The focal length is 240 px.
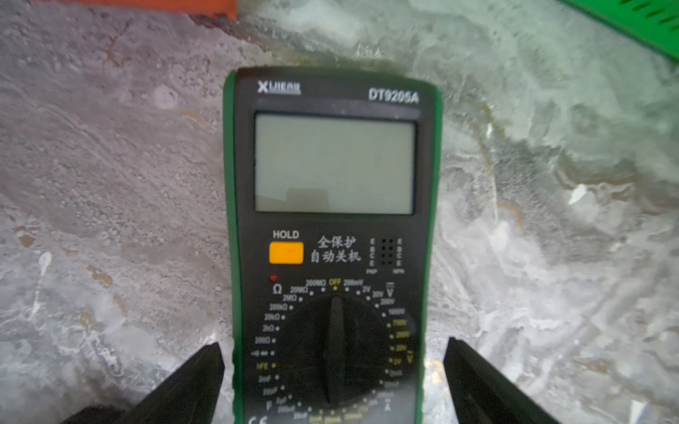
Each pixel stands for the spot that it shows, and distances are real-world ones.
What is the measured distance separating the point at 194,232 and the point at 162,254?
0.056 feet

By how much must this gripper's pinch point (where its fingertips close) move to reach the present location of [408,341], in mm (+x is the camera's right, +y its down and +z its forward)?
(30, -3, 1)

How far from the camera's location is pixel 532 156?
0.125 metres

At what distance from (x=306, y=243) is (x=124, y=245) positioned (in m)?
0.086

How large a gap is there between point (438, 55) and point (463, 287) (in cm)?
11.1

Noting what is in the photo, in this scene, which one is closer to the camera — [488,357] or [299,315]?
[299,315]

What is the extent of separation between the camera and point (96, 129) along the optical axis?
104 mm

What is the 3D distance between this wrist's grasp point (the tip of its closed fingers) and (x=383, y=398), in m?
0.028

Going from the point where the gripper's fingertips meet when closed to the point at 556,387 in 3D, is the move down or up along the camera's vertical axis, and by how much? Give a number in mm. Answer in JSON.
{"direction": "down", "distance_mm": 40}

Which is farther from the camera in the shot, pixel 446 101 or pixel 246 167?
pixel 446 101

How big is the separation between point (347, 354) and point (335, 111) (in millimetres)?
88

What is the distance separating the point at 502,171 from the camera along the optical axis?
0.124 meters

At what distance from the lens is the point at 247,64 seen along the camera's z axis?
10.9cm

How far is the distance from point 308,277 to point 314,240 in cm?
1.3

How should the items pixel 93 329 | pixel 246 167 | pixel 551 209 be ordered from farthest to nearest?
pixel 551 209 → pixel 93 329 → pixel 246 167

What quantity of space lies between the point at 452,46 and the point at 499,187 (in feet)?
0.233

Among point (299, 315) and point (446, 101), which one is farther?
point (446, 101)

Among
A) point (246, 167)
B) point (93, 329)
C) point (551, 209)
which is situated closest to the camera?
point (246, 167)

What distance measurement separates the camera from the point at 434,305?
124 mm

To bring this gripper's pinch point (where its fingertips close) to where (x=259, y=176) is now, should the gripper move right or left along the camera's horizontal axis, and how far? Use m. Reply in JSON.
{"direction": "left", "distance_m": 0.028}

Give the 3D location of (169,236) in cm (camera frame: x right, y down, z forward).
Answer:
(-7.5, 0.8, 10.9)

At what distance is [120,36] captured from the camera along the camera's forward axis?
10.3 cm

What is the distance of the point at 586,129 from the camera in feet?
0.419

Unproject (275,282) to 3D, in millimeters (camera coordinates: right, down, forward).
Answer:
(-22, 23, 90)

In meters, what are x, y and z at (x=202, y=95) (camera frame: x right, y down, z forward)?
(-0.059, -0.051, 0.107)

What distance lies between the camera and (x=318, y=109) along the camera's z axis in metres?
0.088

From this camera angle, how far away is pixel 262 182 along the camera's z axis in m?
0.089
